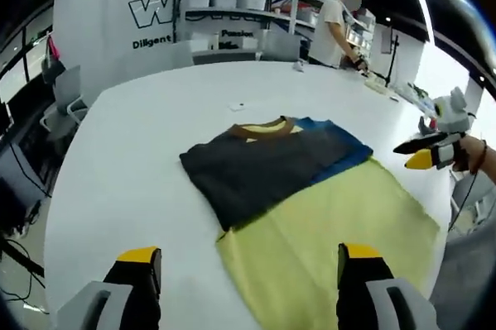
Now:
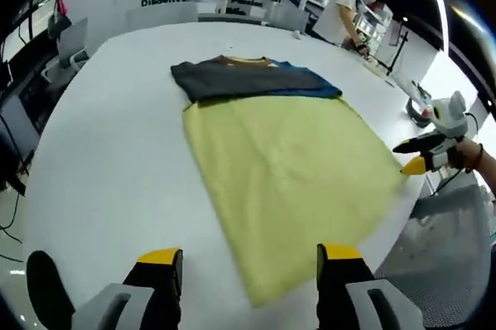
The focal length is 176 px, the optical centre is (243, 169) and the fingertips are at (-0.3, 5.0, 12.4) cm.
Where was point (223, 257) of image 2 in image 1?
out of view
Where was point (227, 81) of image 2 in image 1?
[256, 178]
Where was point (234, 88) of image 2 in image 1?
[269, 191]
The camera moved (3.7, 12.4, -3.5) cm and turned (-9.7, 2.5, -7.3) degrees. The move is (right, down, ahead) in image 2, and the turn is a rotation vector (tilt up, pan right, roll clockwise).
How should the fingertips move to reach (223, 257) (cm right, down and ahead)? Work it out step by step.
In image 1: out of view, so can't triangulate
Depth by eye ≈ 13.4 cm
Right of the camera ≈ -1.6 cm
Down from the camera ≈ 7.4 cm
From the fingertips = (right, down, depth) - fingertips = (-1.6, 7.4, 13.4) - (-0.3, 5.0, 12.4) = (-1.3, 2.4, 1.0) cm
Between the fingers? no
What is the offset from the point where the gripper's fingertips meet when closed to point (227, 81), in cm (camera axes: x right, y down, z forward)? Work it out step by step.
In image 1: (256, 178)
Lens distortion: too large to triangulate
Depth by eye ≈ 27.6 cm
Right of the camera ≈ -2.8 cm
Down from the camera ≈ -15.2 cm
From the fingertips = (right, down, depth) - fingertips = (-2.8, -15.2, 27.6) - (-0.3, 5.0, 12.4) = (-2.5, -20.2, 15.2) cm
Between the fingers? no
